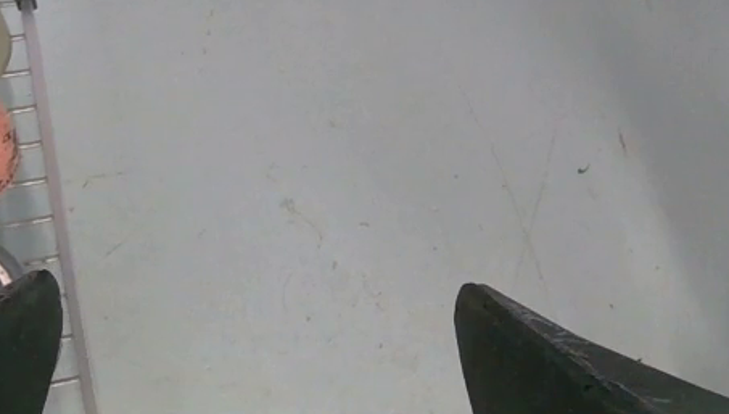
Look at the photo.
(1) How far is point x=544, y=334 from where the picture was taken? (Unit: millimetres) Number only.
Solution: 111
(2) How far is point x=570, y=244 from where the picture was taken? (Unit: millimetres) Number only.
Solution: 546
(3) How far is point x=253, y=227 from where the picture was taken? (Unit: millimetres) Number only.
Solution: 467
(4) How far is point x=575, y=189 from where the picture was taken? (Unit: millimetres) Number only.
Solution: 561
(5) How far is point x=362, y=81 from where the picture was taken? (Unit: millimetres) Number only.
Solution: 525
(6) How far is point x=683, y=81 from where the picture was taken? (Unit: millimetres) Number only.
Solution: 624
